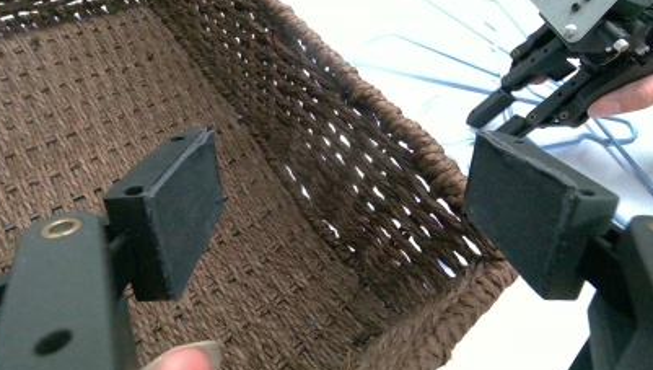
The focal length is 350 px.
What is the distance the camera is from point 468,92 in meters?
0.356

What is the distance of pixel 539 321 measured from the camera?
23.4cm

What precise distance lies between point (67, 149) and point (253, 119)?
127mm

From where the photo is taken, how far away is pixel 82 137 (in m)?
0.245

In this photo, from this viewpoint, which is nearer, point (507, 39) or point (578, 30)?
point (578, 30)

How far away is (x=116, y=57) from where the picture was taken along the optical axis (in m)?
0.292

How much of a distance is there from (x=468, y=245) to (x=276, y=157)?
0.156 metres

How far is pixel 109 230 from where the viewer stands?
0.240ft

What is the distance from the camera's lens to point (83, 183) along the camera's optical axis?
8.91 inches

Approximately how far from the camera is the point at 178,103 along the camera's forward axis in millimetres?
277

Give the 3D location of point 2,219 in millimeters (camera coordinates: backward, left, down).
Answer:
(-206, 191, 20)

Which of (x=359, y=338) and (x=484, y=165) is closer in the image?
(x=484, y=165)

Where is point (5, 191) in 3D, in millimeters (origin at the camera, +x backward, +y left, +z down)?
(-215, 198, 4)

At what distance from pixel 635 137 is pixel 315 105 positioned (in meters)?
0.373

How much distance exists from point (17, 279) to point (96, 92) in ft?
0.860

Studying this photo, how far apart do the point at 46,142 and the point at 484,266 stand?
0.278 m

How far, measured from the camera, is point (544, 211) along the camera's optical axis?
7.8 cm

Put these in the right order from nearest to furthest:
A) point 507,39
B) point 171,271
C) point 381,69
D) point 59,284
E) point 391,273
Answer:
point 59,284
point 171,271
point 391,273
point 381,69
point 507,39

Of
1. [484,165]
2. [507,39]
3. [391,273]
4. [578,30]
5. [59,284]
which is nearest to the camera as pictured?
[59,284]

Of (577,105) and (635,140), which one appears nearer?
(577,105)

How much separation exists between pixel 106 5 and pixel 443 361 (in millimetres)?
389

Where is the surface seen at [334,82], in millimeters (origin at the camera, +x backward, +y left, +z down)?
(-159, -4, -46)

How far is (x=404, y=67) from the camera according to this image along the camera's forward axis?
359 mm
